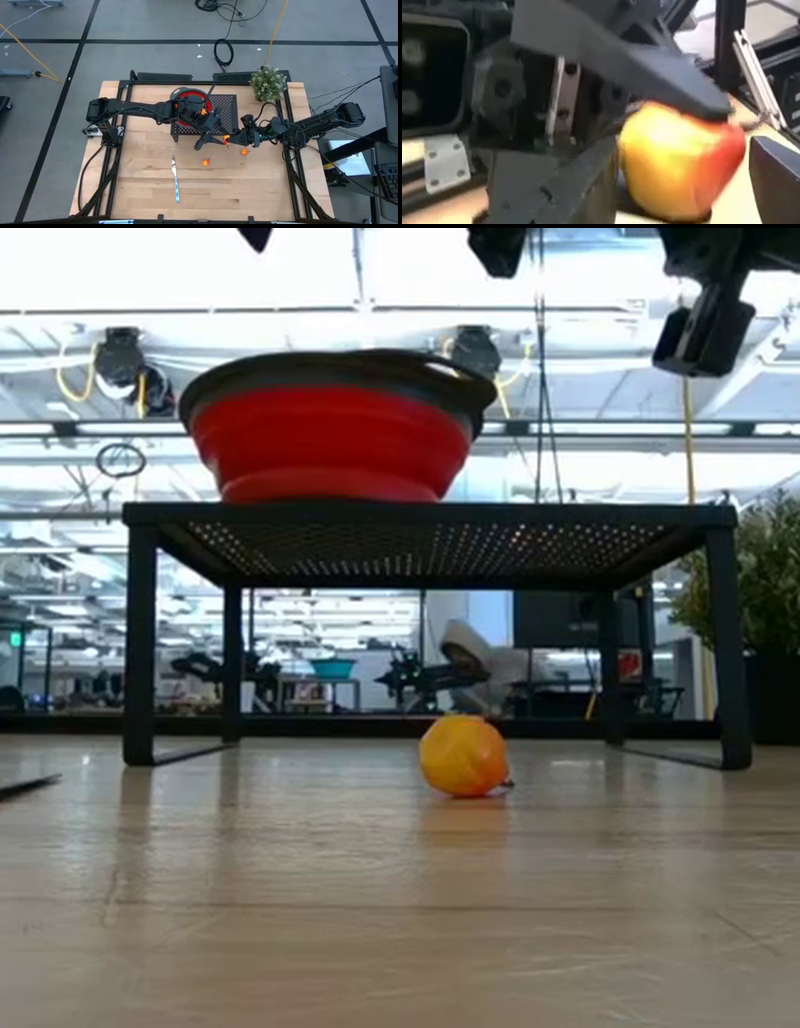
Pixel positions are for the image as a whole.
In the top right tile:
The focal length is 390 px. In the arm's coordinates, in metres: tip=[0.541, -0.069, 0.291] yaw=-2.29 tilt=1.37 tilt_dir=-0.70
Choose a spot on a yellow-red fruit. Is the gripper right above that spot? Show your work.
Yellow-red fruit: at (678, 166)
Going straight down, the gripper lands at: (682, 150)
Error right in the picture ≈ -0.002 m
Error up in the picture ≈ -0.018 m
Picture right, in the arm's axes = (cos(yaw), sin(yaw)) = (cos(-2.29), sin(-2.29)) = (-0.659, -0.752)
Picture up, in the arm's axes = (-sin(yaw), cos(yaw)) = (0.752, -0.659)
Move = error right · picture right + error up · picture up = -0.002 · (-0.659, -0.752) + (-0.018) · (0.752, -0.659) = (-0.012, 0.013) m
New position = tip + move = (0.541, -0.069) + (-0.012, 0.013) = (0.529, -0.056) m
Length of the move = √((-0.012)² + 0.013²) = 0.018 m
Lined up (within 0.02 m)? 0.018 < 0.02, so yes
